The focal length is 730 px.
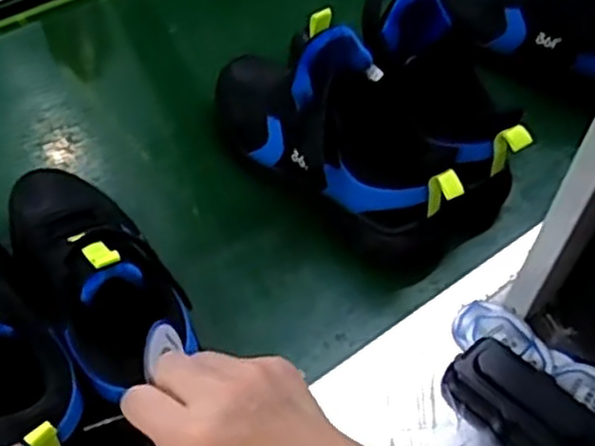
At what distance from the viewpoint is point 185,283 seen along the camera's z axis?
61.2 cm

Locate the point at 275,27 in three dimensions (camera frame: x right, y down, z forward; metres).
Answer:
(-0.025, -0.216, 0.825)

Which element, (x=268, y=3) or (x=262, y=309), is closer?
(x=262, y=309)

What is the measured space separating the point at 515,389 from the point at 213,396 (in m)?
0.260

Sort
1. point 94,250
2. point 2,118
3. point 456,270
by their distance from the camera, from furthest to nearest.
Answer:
1. point 2,118
2. point 456,270
3. point 94,250

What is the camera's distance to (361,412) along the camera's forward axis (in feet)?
1.753

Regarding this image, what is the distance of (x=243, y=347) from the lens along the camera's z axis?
0.568 m

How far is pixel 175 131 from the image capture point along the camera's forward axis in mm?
739

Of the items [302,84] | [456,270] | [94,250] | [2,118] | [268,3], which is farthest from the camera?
[268,3]

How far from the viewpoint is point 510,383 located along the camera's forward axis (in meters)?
0.513

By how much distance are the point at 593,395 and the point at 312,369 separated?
20.4 centimetres

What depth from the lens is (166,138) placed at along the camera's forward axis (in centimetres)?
73.3

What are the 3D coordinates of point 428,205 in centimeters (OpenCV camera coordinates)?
(10.4, -1.4, 59.5)

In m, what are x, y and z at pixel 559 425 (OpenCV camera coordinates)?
(0.174, 0.135, 0.496)

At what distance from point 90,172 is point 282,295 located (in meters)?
0.230

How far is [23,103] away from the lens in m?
0.745

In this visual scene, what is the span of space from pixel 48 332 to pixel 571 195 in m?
0.354

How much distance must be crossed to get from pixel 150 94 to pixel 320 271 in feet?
0.930

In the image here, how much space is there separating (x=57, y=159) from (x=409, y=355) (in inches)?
15.08

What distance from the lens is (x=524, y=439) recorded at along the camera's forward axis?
503 millimetres

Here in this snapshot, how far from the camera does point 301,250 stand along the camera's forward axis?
648mm

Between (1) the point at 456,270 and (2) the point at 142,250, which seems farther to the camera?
(1) the point at 456,270
